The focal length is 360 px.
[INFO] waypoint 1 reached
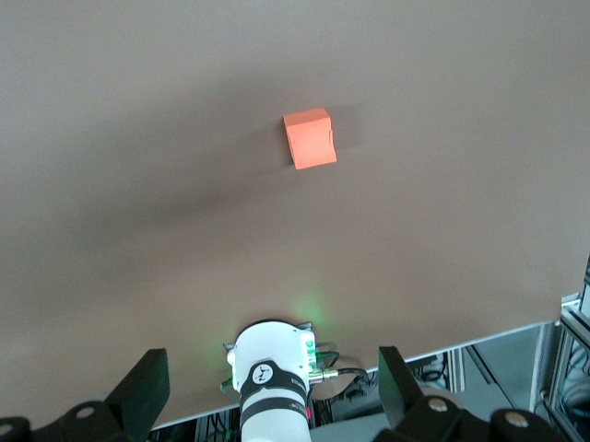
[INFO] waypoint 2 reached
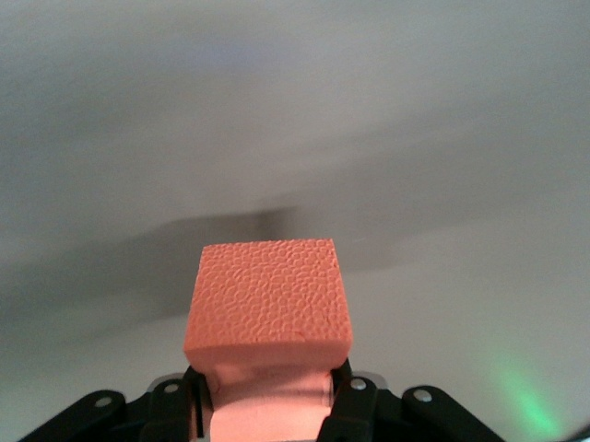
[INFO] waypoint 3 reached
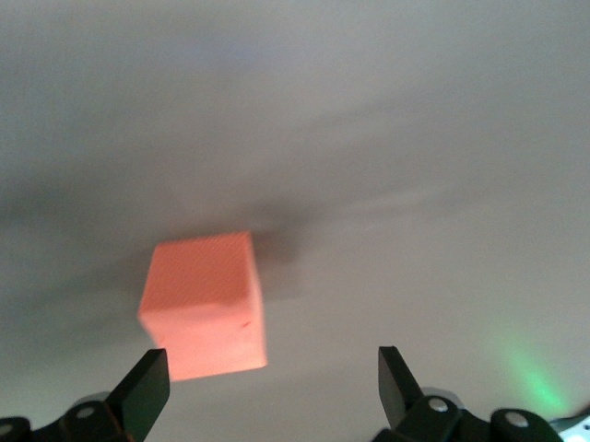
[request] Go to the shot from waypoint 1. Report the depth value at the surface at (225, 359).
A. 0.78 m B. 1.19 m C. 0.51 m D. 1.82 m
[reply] A.
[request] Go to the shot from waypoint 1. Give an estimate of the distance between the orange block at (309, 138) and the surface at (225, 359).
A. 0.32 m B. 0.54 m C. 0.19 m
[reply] B.
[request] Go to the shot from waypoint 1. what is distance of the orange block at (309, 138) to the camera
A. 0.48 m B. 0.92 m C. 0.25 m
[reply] A.
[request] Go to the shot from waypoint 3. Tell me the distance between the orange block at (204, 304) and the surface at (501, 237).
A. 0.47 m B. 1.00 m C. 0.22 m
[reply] C.
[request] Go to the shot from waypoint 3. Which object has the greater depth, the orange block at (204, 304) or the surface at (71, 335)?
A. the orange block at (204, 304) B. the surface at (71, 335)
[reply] B.
